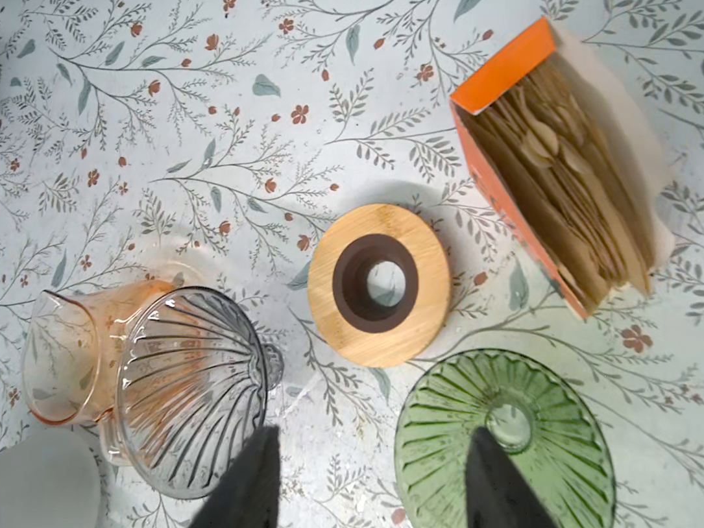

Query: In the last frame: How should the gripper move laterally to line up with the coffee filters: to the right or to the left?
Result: right
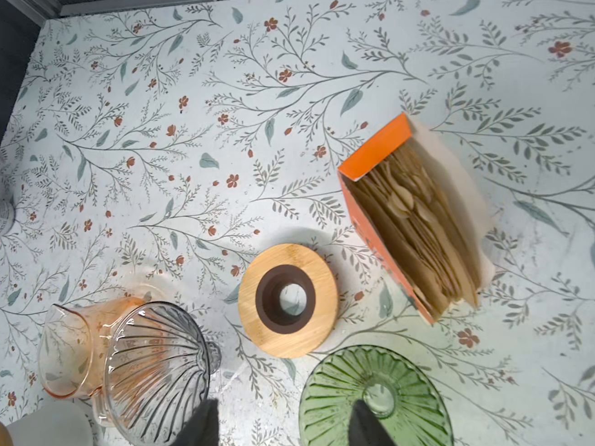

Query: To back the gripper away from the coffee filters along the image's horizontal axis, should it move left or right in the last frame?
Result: left
